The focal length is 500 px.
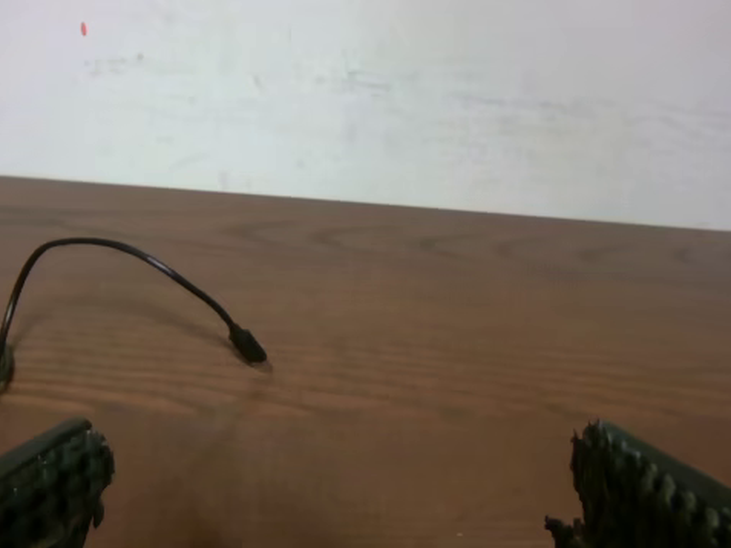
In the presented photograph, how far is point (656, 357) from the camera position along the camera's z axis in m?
0.430

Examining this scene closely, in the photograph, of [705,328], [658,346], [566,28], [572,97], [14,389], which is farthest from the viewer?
[572,97]

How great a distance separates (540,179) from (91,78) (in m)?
0.536

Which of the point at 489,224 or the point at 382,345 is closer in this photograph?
the point at 382,345

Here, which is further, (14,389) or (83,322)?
(83,322)

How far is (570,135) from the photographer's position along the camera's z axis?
622 mm

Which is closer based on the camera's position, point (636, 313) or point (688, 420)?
point (688, 420)

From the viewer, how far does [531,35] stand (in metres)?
0.554

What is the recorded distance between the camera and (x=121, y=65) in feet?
1.654

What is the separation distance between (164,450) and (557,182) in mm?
564

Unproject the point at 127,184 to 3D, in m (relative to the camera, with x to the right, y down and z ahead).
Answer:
(-0.279, -0.105, 0.570)

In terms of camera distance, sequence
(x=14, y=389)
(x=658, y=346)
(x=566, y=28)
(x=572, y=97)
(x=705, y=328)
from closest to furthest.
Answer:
(x=14, y=389), (x=658, y=346), (x=705, y=328), (x=566, y=28), (x=572, y=97)

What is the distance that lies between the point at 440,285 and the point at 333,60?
10.61 inches

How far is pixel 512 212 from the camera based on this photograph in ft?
2.178

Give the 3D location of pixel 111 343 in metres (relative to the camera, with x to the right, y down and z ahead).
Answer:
(-0.181, 0.050, 0.345)

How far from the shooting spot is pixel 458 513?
0.903 feet

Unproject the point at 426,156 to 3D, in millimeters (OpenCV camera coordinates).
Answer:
(73, -142, 607)

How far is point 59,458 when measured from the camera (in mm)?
75

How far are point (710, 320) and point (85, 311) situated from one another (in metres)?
0.565

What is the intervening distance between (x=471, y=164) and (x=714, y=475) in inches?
16.05

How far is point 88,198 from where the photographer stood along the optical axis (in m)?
0.531

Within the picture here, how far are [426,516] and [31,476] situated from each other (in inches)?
9.44

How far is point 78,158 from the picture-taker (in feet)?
1.791
